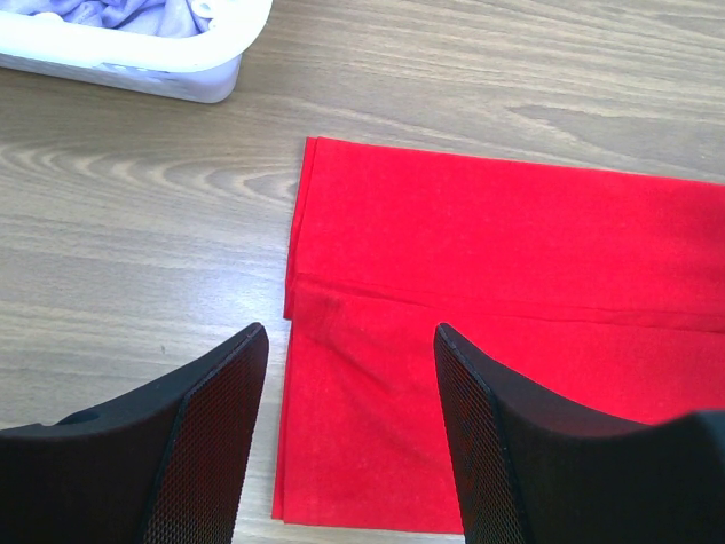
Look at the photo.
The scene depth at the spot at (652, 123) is 31.5 cm.
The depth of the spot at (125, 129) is 28.1 cm.
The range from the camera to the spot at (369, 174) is 28.8 cm.
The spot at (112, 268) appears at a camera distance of 26.7 cm.
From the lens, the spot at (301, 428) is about 25.9 cm away.
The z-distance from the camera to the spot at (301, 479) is 25.4 cm.
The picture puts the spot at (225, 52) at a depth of 18.5 cm.
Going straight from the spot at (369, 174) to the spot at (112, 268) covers 16.6 cm.
